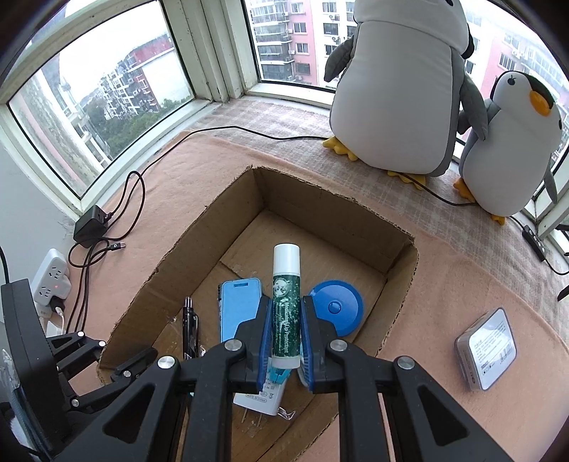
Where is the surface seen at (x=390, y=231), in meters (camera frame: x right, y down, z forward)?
(0.081, -0.012, 0.157)

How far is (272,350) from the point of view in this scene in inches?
4.17

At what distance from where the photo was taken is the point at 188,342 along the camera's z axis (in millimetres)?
173

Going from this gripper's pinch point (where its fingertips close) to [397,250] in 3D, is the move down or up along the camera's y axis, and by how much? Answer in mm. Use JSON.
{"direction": "up", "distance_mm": 34}

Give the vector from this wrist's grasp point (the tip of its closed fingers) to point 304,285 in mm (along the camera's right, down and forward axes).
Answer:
(17, 0, 72)

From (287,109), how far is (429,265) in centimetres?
36.9

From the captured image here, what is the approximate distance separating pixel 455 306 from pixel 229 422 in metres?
0.23

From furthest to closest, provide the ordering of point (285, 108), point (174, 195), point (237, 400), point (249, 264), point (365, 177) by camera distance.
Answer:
point (285, 108) > point (174, 195) > point (365, 177) > point (249, 264) > point (237, 400)

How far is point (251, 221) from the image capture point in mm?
241

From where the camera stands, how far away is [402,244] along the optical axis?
0.513 ft

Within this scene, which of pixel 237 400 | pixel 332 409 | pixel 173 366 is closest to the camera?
pixel 173 366

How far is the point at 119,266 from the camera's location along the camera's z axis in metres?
0.24

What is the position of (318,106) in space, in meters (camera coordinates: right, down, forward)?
(0.064, -0.272, 0.362)

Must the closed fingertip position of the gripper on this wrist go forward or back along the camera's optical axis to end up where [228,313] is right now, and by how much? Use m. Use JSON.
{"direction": "forward", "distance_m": 0.047}

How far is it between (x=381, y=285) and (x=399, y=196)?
0.13 metres

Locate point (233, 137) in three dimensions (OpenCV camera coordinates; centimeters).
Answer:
(-9.1, -19.2, 34.2)

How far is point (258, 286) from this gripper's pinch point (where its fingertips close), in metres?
0.07

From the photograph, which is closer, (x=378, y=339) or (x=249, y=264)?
(x=378, y=339)

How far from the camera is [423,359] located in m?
0.16

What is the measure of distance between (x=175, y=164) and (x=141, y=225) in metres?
0.13

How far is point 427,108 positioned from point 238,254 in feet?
0.85

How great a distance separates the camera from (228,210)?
0.20m

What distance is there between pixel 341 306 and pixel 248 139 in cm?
30.1

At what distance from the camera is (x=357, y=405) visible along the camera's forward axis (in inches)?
1.93

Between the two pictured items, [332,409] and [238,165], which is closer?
[332,409]

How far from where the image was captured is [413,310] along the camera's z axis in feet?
0.59

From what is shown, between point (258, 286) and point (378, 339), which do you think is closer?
point (378, 339)
